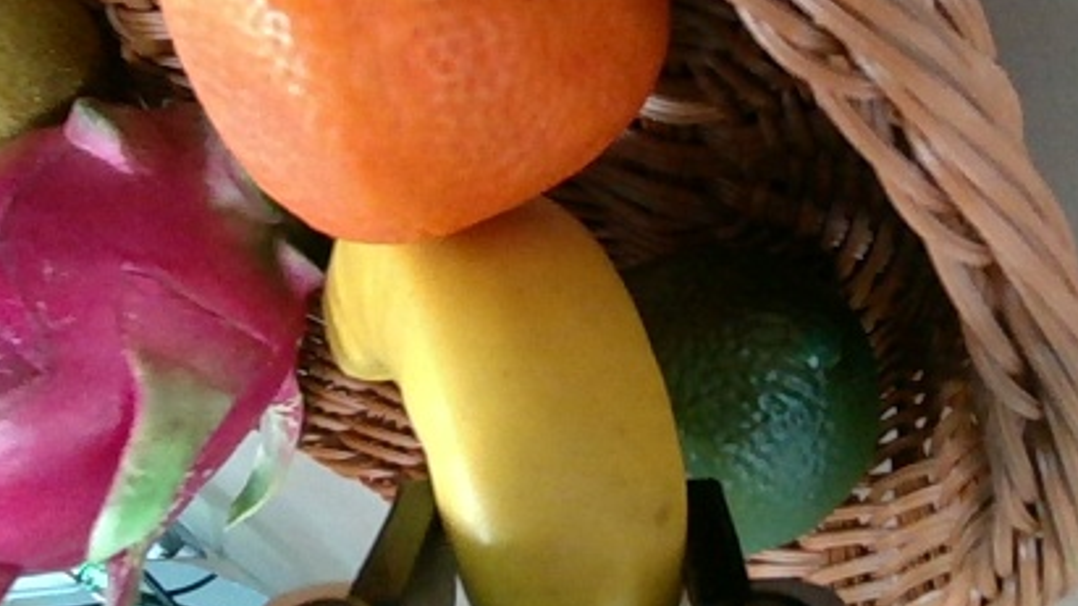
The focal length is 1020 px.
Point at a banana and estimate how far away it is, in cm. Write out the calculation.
Pixel: (546, 463)
Edges: (449, 537), (678, 432)
Span in pixels = sqrt((678 - 449)**2 + (537 - 432)**2) = 252 px
Physical span ~ 3.3 cm
Distance = focal length * physical span / span in pixels = 1020 * 3.3 / 252 = 13.4 cm
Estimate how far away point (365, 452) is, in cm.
29.6
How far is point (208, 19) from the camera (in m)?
0.133
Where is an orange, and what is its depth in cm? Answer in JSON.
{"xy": [413, 1], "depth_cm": 12.7}
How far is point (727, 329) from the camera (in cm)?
17.4
